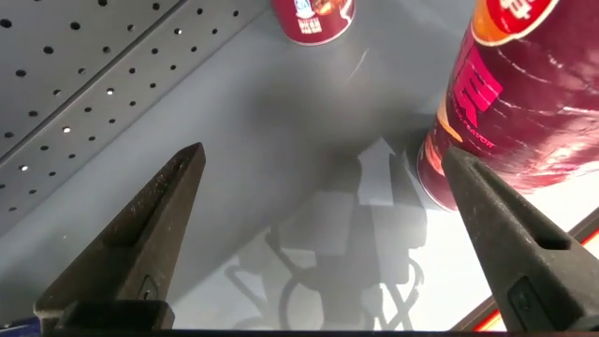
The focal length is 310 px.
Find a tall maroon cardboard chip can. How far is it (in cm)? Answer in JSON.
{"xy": [314, 20], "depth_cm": 23.2}
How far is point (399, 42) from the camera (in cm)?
23.3
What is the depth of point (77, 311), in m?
0.061
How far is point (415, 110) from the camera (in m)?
0.217
